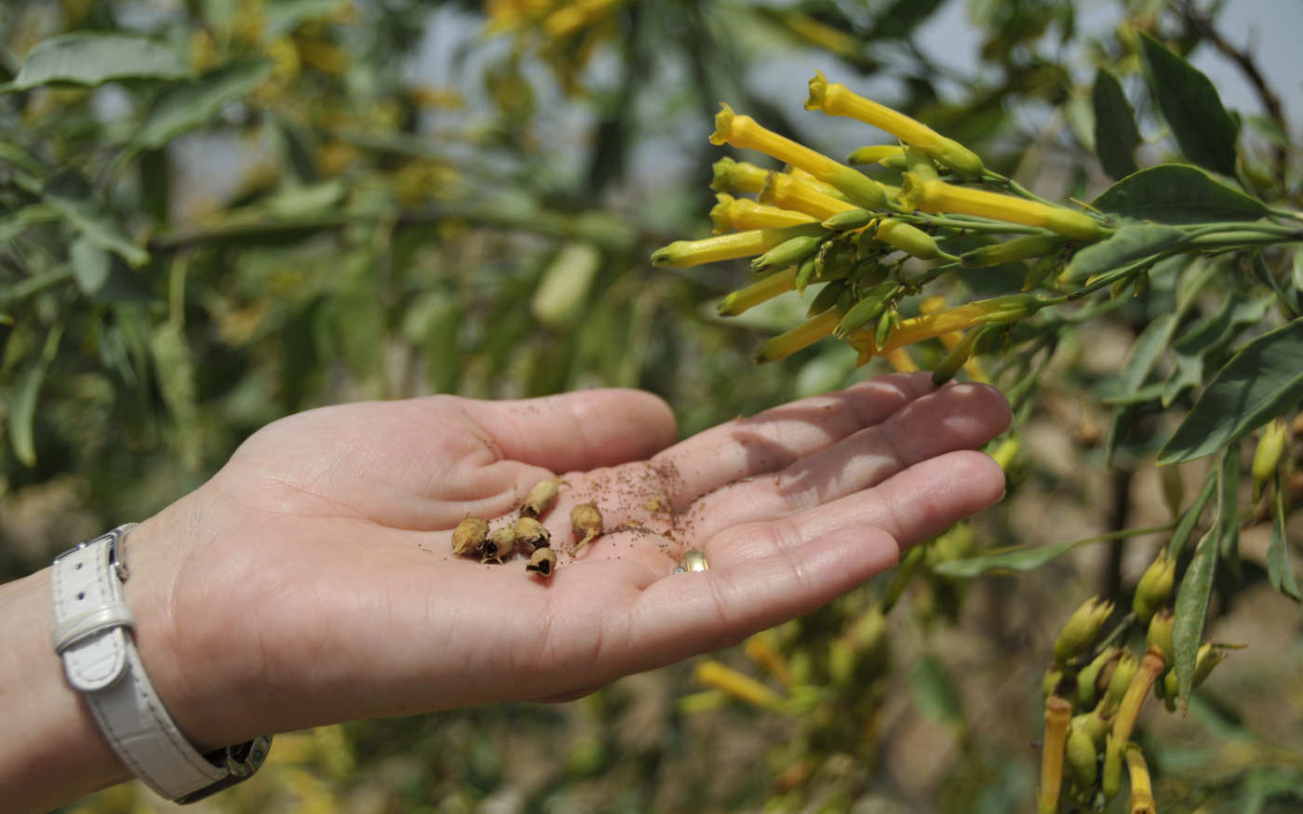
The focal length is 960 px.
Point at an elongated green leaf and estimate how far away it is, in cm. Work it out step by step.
Position in the image: (1031, 555)
Edges: (937, 573), (1169, 527)
Size in pixels = √((1169 - 937)² + (573 - 527)²) = 237 px
True size ≈ 5.1 cm
Distance = focal length × true size / size in pixels = 960 × 5.1 / 237 = 20.7 cm
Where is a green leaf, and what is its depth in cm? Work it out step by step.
Position in the image: (1192, 612)
Edges: (1181, 702), (1208, 531)
Size in pixels = √((1208 - 1181)² + (702 - 531)²) = 173 px
True size ≈ 3.3 cm
Distance = focal length × true size / size in pixels = 960 × 3.3 / 173 = 18.3 cm
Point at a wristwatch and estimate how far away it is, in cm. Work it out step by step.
Position in the image: (127, 680)
Edges: (58, 557), (201, 797)
Size in pixels = √((201 - 58)² + (797 - 557)²) = 279 px
True size ≈ 5.9 cm
Distance = focal length × true size / size in pixels = 960 × 5.9 / 279 = 20.3 cm
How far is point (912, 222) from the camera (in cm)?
17.3
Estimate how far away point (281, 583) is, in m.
0.20
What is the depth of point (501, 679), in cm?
19.4
